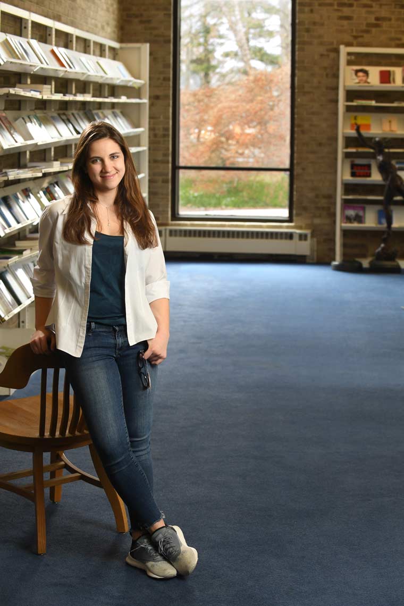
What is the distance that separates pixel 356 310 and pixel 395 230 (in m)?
3.22

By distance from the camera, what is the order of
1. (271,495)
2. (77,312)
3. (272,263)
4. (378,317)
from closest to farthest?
(77,312) → (271,495) → (378,317) → (272,263)

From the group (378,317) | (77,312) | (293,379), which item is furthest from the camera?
(378,317)

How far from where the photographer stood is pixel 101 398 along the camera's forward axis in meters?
2.63

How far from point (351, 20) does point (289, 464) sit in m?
7.90

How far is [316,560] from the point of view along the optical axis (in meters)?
2.97

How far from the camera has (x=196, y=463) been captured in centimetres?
390

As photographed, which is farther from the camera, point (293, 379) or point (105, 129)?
point (293, 379)

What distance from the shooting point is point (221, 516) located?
3330 mm

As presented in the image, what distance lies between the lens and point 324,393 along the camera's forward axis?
5051 millimetres

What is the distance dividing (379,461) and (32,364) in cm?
191

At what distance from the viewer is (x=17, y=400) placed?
10.9ft

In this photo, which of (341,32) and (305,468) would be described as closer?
(305,468)

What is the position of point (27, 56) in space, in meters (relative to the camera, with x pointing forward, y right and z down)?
(5.74, -1.23, -1.75)

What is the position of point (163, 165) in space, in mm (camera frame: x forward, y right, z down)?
(10820, -506, -1831)

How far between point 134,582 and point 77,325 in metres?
0.91

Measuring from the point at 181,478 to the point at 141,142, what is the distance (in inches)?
282

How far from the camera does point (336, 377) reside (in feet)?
17.7

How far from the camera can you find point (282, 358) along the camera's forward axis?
587cm

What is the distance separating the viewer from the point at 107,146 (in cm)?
270

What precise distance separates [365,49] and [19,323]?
610cm

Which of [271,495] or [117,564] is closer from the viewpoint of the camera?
[117,564]

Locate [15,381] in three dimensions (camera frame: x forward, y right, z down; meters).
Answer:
(2.86, -0.66, 0.28)
